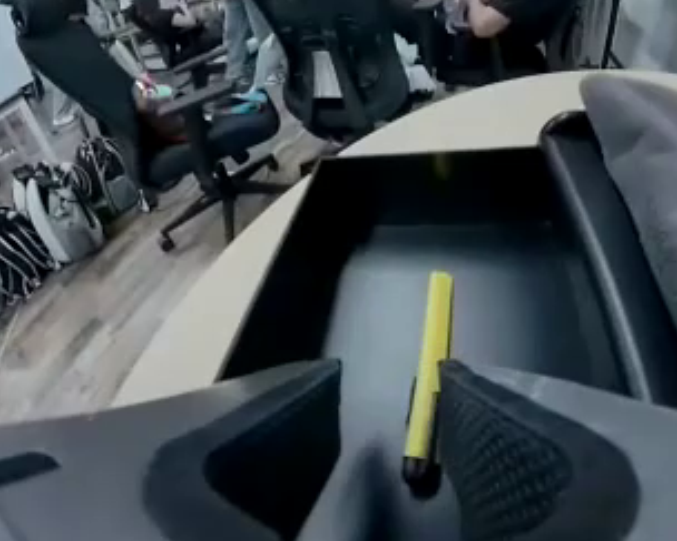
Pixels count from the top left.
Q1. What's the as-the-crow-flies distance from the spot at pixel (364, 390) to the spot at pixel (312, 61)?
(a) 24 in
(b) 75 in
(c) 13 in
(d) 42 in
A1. (d) 42 in

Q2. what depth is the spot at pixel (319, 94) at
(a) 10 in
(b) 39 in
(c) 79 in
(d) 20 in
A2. (b) 39 in

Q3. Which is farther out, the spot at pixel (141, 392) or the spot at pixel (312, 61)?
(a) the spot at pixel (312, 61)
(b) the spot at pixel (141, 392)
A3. (a) the spot at pixel (312, 61)

